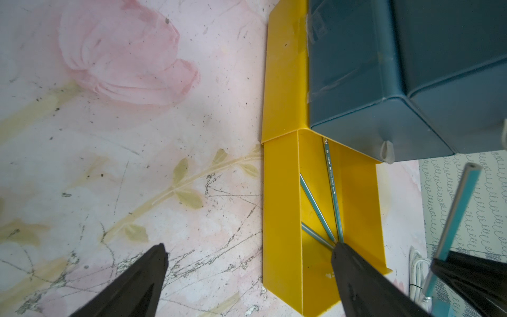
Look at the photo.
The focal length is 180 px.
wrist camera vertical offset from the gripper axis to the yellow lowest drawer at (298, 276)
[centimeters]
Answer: down 8.1 centimeters
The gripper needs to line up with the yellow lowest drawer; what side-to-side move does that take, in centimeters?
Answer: right 4.5 centimeters
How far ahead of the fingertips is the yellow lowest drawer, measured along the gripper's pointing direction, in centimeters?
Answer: ~3.7 centimeters
